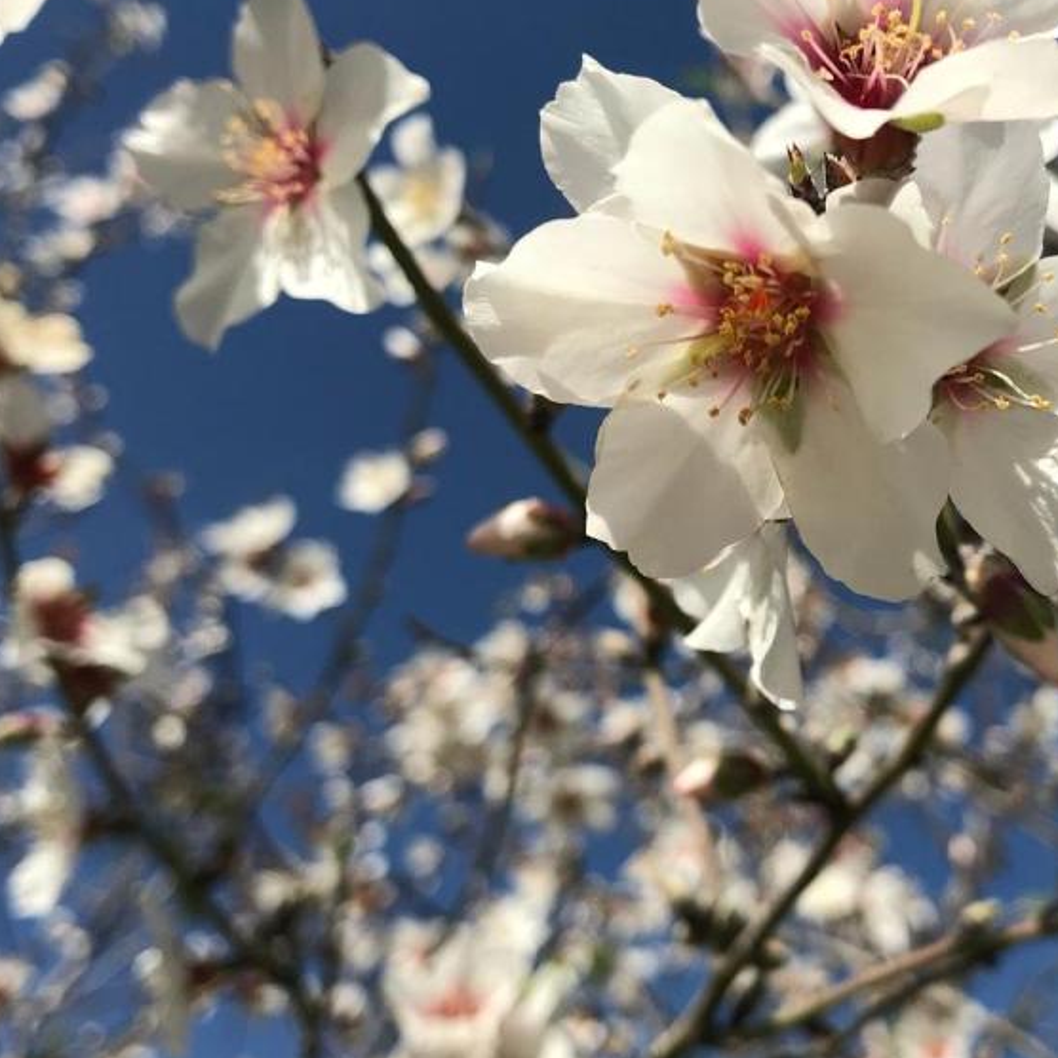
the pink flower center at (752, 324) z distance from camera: 127 mm.
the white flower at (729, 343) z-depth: 128 mm.
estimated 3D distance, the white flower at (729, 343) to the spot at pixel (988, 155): 25 mm.
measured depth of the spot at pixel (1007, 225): 121 mm.
